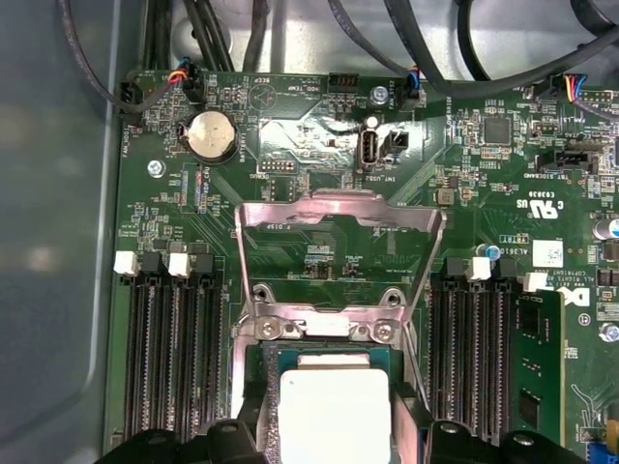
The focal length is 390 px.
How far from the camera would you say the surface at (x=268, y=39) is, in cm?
18.1 cm
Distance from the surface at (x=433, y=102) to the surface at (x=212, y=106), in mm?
96 mm
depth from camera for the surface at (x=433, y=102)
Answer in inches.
6.5 in
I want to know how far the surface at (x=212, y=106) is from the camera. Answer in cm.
16.5 cm
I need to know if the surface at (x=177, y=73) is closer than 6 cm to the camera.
Nope
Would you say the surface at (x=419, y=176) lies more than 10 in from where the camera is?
Nope
